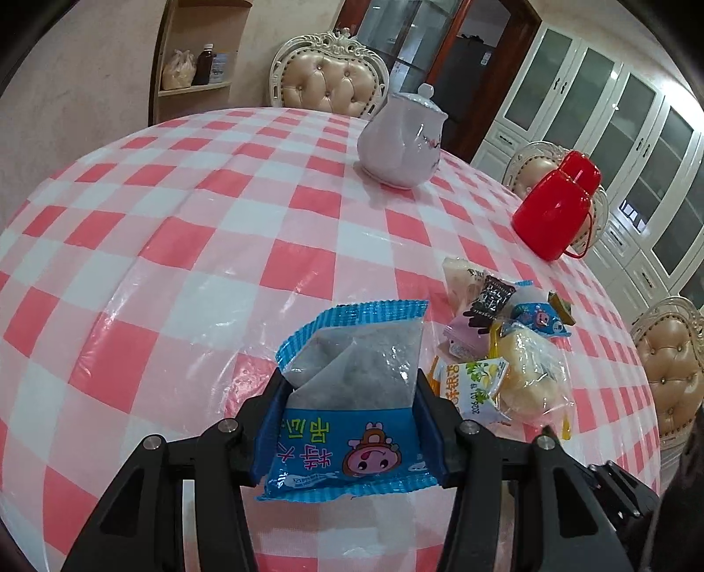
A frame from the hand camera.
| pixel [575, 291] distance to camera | 404 millimetres |
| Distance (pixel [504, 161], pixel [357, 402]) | 2287 millimetres |
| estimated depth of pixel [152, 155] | 265 millimetres |
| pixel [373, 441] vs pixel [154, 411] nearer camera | Pixel [373, 441] |
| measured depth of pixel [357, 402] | 91 millimetres |
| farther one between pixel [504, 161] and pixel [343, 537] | Pixel [504, 161] |
